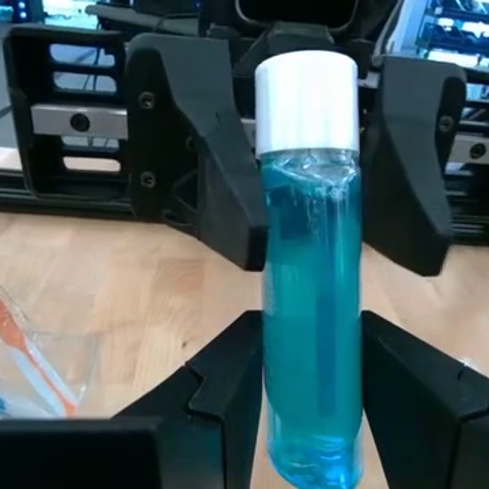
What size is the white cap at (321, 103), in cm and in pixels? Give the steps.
Actual span ~ 2.1 cm
Endpoints: (256, 105), (358, 102)
Apparent span = sqrt((358 - 256)**2 + (105 - 102)**2) = 102 px
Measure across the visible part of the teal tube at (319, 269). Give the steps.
Actual span ~ 2.0 cm
Endpoints: (263, 271), (360, 268)
Apparent span = sqrt((360 - 263)**2 + (271 - 268)**2) = 97 px
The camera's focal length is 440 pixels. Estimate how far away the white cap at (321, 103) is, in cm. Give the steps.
Depth = focal length * actual span / apparent span = 440 * 2.1 / 102 = 9.1 cm
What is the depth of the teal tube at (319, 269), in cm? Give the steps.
Depth = focal length * actual span / apparent span = 440 * 2.0 / 97 = 9.1 cm
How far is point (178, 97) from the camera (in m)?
0.115
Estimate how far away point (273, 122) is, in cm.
8.8
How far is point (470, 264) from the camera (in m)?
0.525
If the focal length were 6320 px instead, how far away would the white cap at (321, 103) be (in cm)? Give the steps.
Depth = focal length * actual span / apparent span = 6320 * 2.1 / 102 = 130.1 cm
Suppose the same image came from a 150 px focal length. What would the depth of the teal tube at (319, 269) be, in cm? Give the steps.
Depth = focal length * actual span / apparent span = 150 * 2.0 / 97 = 3.1 cm
